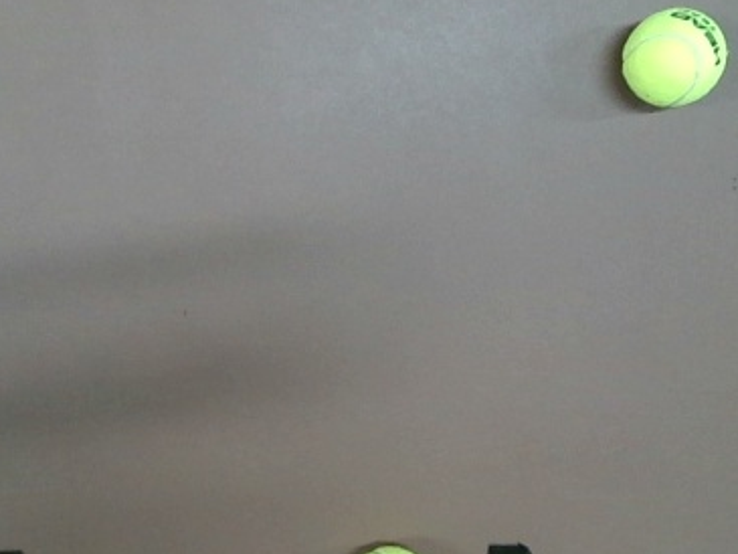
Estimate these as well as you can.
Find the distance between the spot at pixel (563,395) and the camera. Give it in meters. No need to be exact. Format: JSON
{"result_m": 0.63}
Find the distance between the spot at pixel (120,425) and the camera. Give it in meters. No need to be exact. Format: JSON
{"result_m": 0.62}
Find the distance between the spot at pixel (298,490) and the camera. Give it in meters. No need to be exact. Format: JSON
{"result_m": 0.64}
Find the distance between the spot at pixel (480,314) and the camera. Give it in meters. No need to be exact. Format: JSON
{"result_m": 0.62}
